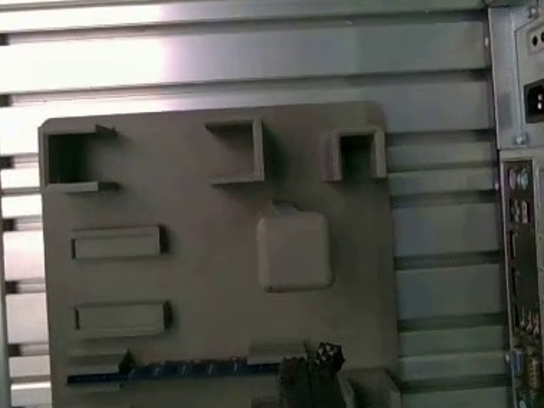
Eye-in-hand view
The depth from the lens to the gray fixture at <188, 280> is 14.1 inches.
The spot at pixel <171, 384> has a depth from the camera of 14.2 inches.
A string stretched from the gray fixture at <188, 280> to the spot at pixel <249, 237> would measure 1.8 inches.
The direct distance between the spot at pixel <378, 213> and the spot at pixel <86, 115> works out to 7.6 inches.
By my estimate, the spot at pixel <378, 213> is 14.2 inches from the camera.
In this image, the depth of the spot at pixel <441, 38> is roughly 14.3 inches.
